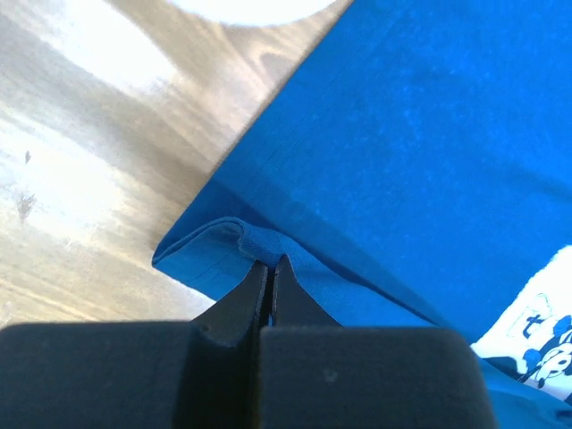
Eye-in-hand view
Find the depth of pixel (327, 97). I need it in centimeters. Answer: 19 cm
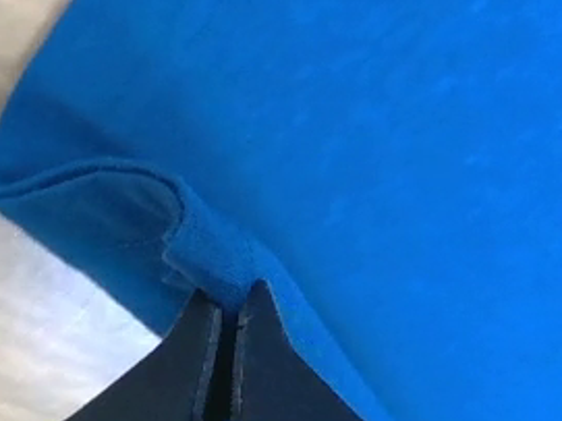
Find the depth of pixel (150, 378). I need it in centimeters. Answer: 10 cm
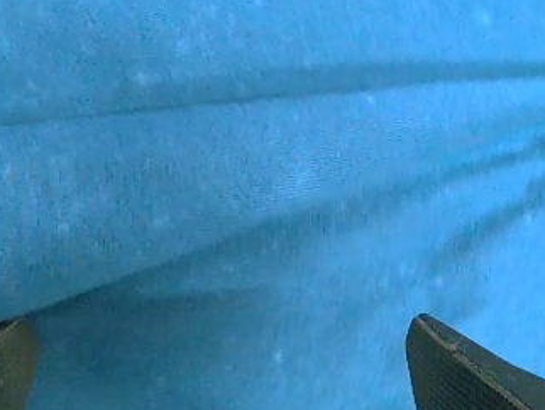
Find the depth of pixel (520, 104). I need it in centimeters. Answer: 22 cm
